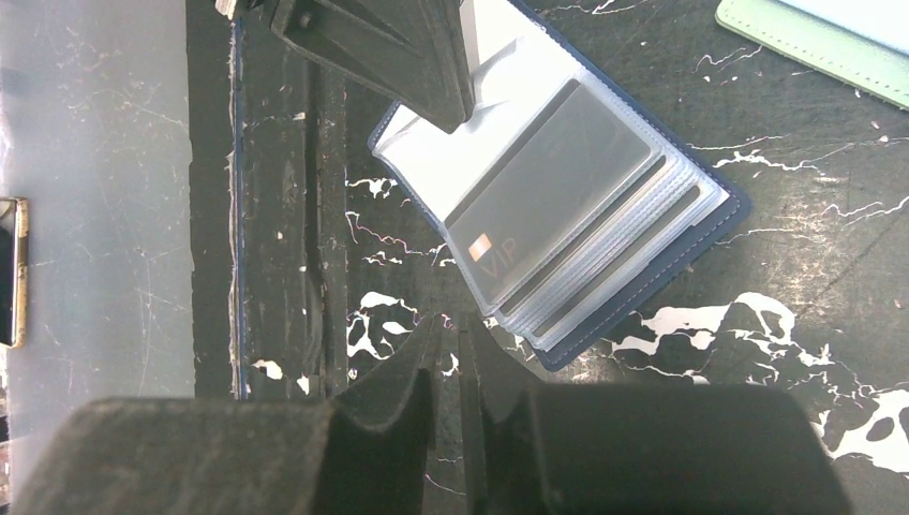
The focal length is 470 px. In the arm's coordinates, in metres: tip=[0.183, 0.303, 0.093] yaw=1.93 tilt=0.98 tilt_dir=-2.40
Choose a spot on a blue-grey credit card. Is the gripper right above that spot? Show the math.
Blue-grey credit card: pixel (559, 177)
Going straight down, the gripper lands at: (519, 300)
Gap right in the image ≈ 0.028 m
Gap up in the image ≈ 0.050 m
Image right, in the arm's axes = (cos(yaw), sin(yaw)) = (cos(1.93), sin(1.93)) = (-0.352, 0.936)
Image up, in the arm's axes = (-sin(yaw), cos(yaw)) = (-0.936, -0.352)
Move = gap right × image right + gap up × image up = 0.028 × (-0.352, 0.936) + 0.050 × (-0.936, -0.352) = (-0.057, 0.009) m
Target = tip + move = (0.183, 0.303) + (-0.057, 0.009) = (0.126, 0.312) m
Distance to move = √((-0.057)² + 0.009²) = 0.058 m
Lined up (within 0.02 m)? 0.058 ≥ 0.02, so no
